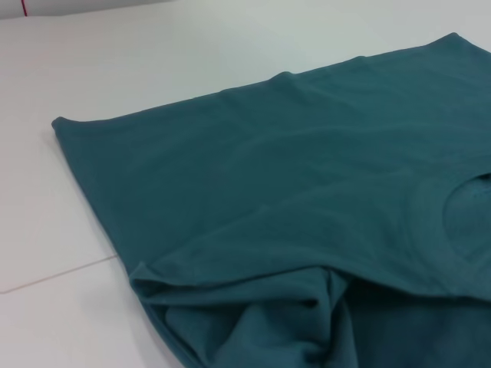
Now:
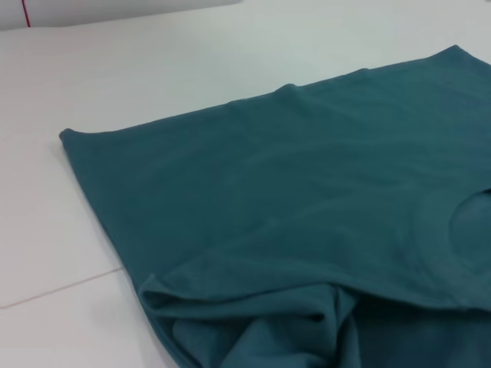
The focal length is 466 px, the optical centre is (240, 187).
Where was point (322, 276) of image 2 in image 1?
[315, 263]
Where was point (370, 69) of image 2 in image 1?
[367, 56]
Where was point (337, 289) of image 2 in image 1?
[330, 273]
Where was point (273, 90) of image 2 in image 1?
[268, 78]
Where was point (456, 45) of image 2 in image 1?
[454, 33]
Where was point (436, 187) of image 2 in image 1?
[430, 174]
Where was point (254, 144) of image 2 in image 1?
[248, 132]
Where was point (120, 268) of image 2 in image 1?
[113, 256]
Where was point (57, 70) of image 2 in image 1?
[51, 59]
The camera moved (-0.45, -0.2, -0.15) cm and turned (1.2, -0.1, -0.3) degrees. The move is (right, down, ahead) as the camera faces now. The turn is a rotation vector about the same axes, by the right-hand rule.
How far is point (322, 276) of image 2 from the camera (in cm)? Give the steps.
Same point in image 1: (315, 263)
Lens distortion: small
With the camera's turn undone = (315, 263) rotated by (-1.2, 0.1, 0.3) degrees = (316, 273)
Parallax in x = 316 − 322 = -6 px, too small to triangulate
Depth by eye ≈ 31.0 cm
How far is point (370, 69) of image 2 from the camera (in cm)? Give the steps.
Same point in image 1: (367, 56)
Lens distortion: small
With the camera's turn undone = (367, 56) rotated by (-1.2, 0.1, 0.3) degrees = (368, 67)
Parallax in x = 368 − 370 = -2 px, too small to triangulate
Depth by eye ≈ 60.8 cm
